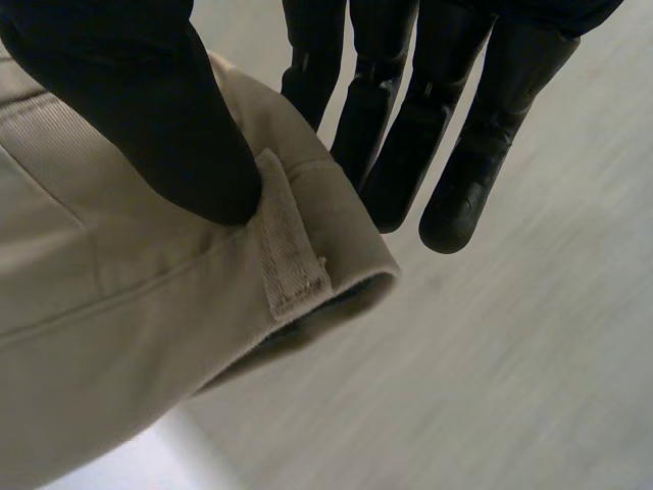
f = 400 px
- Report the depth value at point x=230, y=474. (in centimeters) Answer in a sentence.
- Measured from the camera, point x=230, y=474 is 51.7 centimeters away.
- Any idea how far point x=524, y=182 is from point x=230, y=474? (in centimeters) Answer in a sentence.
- Point x=524, y=182 and point x=230, y=474 sit about 53.8 centimeters from each other.
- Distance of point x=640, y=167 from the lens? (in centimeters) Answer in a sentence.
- Point x=640, y=167 sits 49.2 centimeters from the camera.
